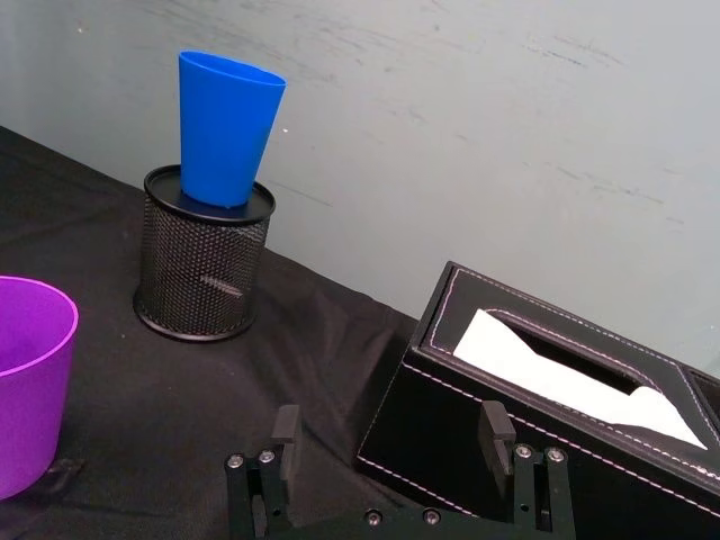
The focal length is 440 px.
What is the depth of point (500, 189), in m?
0.622
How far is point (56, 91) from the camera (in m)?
0.796
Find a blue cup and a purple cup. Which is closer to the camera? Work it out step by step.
Blue cup: at (231, 98), depth ≈ 24.1 cm
Purple cup: at (38, 315), depth ≈ 20.0 cm
Comparison: 20.0 < 24.1
Closer: purple cup
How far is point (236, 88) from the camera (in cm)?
23.9
